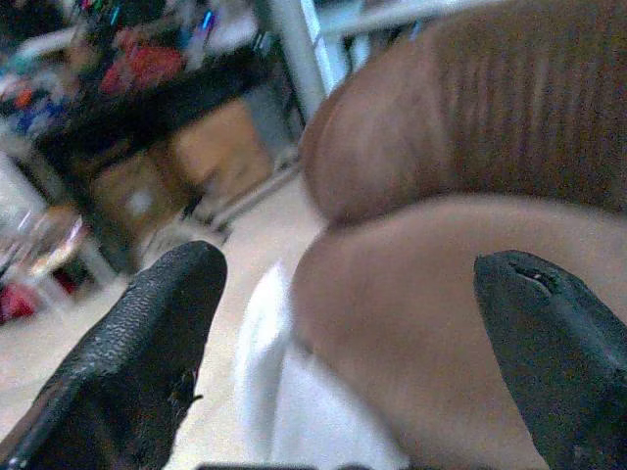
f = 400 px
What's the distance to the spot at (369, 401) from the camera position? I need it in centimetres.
56.1
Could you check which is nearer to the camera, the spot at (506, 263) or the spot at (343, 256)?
spot at (506, 263)
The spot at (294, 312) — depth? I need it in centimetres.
76.1
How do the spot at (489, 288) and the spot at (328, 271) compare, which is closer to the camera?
spot at (489, 288)
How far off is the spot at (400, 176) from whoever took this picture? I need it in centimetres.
87.1
